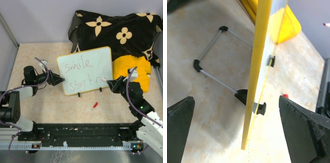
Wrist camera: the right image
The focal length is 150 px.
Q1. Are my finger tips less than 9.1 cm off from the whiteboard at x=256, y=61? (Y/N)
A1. Y

